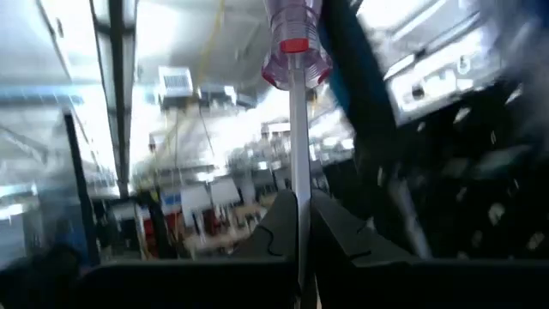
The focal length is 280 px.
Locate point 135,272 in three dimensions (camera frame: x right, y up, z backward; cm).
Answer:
(-1.8, -1.5, -3.5)

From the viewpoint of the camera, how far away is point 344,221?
7.7 centimetres

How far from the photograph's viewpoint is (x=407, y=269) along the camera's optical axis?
40mm

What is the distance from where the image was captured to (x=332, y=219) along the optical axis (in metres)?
0.079

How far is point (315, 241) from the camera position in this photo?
9.1 cm

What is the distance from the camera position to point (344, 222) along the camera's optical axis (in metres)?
0.076

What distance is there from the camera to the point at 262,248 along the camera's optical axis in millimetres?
63

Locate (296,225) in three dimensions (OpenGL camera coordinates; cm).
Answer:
(0.5, -1.9, -7.6)

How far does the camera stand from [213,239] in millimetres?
2580

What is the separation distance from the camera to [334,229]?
7.3 centimetres

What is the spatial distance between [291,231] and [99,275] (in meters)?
0.045

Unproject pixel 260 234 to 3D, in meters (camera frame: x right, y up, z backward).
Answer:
(-0.004, -0.020, -0.069)

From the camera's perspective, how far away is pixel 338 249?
0.223 feet
